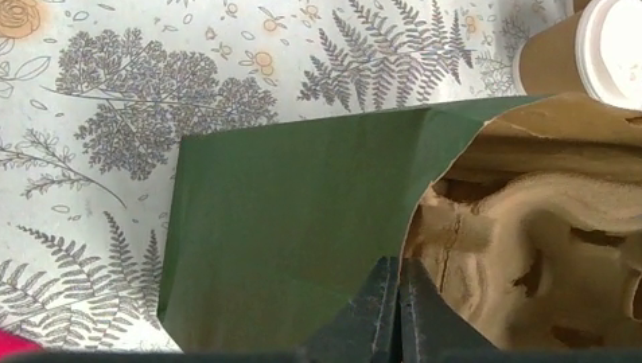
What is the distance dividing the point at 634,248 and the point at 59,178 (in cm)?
30.4

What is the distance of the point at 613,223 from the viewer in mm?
189

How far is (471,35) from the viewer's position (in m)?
0.469

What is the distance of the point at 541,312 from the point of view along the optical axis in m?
0.232

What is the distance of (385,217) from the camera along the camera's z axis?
5.72 inches

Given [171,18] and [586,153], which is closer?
[586,153]

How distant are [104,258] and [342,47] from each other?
210 millimetres

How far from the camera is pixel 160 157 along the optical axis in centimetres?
37.3

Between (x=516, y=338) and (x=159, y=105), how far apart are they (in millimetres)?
254

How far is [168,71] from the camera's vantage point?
37.6 centimetres

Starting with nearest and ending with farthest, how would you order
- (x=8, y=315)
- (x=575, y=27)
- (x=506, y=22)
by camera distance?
(x=8, y=315), (x=575, y=27), (x=506, y=22)

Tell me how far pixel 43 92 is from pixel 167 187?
85 mm

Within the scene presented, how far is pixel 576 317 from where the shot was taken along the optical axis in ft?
0.740

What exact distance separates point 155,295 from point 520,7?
374 millimetres

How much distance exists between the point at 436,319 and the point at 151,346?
30.6cm

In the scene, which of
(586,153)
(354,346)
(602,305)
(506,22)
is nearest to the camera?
(354,346)

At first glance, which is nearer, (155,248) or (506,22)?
(155,248)

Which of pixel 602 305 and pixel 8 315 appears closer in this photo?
pixel 602 305

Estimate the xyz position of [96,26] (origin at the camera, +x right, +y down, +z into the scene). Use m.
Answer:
(-0.129, -0.091, 0.362)

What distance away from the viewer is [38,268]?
0.347 meters

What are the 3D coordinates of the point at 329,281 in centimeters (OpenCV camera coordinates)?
(0.3, 2.9, 16.8)

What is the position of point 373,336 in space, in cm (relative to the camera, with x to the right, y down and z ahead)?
(0.8, 2.4, 9.0)

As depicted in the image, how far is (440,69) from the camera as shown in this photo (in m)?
0.456
